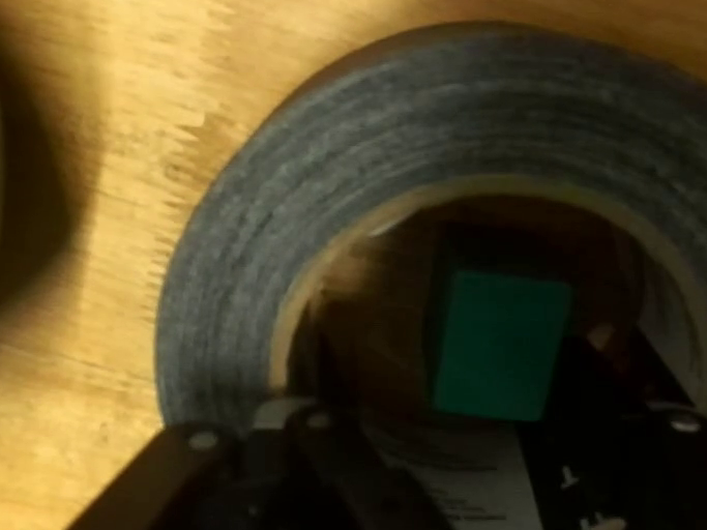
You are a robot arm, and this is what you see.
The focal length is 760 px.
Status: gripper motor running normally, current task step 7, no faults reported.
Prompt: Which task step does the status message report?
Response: Step 7

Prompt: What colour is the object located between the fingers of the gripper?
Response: Green

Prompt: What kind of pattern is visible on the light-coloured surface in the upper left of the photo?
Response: Wood grain

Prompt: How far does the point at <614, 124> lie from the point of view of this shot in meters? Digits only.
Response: 0.129

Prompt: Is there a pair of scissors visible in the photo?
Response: No

